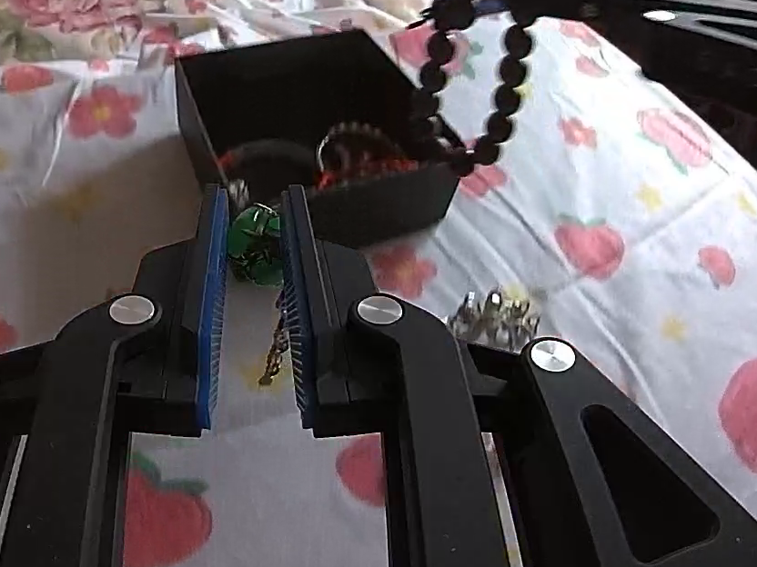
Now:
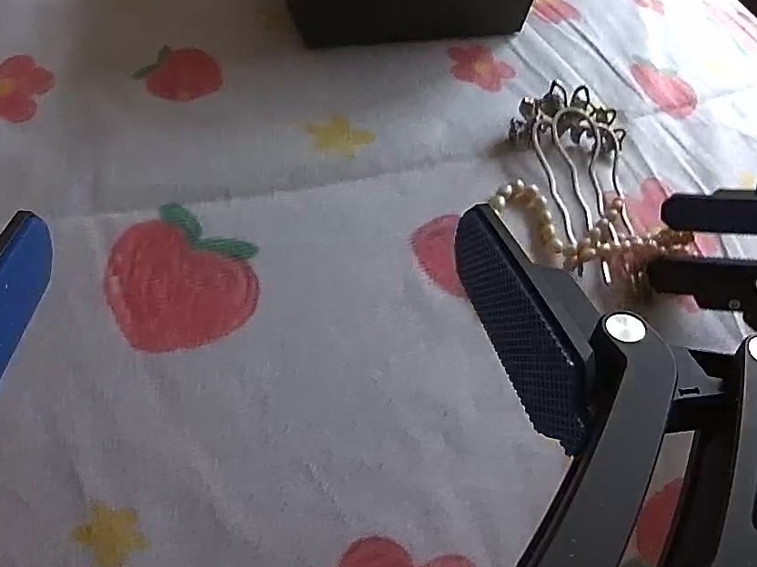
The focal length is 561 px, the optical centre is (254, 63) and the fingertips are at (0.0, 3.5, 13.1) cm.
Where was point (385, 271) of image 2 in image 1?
[314, 491]
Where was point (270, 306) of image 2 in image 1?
[222, 529]
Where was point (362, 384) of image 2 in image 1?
out of view
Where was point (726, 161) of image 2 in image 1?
[649, 313]
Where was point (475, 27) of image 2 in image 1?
[397, 230]
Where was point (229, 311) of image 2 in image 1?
[191, 535]
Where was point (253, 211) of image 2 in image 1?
[201, 453]
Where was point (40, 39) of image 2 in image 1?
out of view
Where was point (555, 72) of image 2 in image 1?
[477, 262]
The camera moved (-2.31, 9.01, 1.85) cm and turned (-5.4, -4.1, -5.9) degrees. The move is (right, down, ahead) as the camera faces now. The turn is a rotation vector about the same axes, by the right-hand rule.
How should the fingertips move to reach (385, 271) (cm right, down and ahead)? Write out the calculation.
In image 1: (314, 491)
Lens distortion: too large to triangulate
Depth by eye ≈ 17.4 cm
Right of the camera ≈ 4.3 cm
Down from the camera ≈ 6.9 cm
From the fingertips = (right, down, depth) - fingertips = (4.3, 6.9, 17.4) - (0.0, 3.5, 13.1) = (4.3, 3.4, 4.3) cm
Between the fingers? no
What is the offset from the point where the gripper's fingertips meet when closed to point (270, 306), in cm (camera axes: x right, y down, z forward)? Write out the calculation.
In image 1: (222, 529)
Lens distortion: too large to triangulate
Depth by eye ≈ 16.2 cm
Right of the camera ≈ 0.5 cm
Down from the camera ≈ 7.5 cm
From the fingertips = (right, down, depth) - fingertips = (0.5, 7.5, 16.2) - (0.0, 3.5, 13.1) = (0.5, 4.0, 3.1) cm
Between the fingers? no
